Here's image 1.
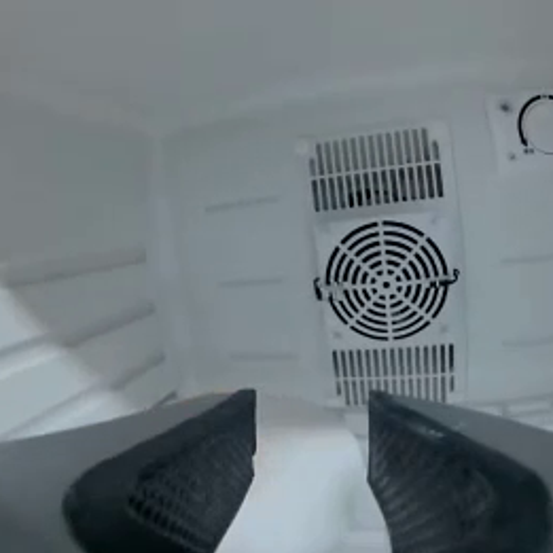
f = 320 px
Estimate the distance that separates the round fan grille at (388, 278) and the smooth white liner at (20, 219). 0.220 metres
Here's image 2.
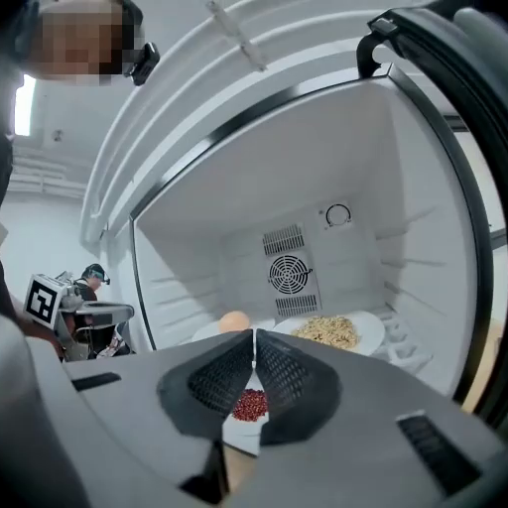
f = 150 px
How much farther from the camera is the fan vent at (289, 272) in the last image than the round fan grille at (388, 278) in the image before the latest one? 0.103 metres
